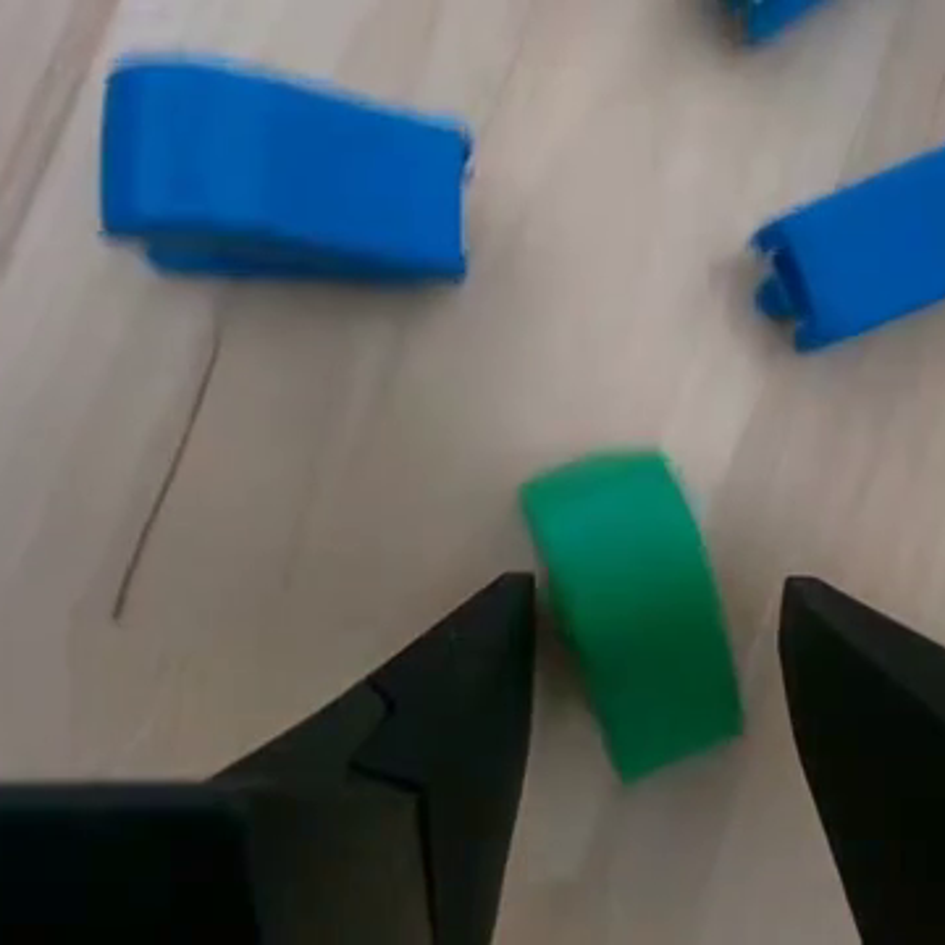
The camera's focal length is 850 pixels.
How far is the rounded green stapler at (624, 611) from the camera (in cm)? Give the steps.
Physical size ~ 1.8 cm
Endpoints: (562, 638), (713, 575)
Apparent size = sqrt((713 - 562)**2 + (638 - 575)**2) = 164 px
Distance = focal length * physical size / apparent size = 850 * 1.8 / 164 = 9.3 cm
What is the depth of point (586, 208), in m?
0.113
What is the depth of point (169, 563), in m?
0.105
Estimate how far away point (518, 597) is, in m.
0.098
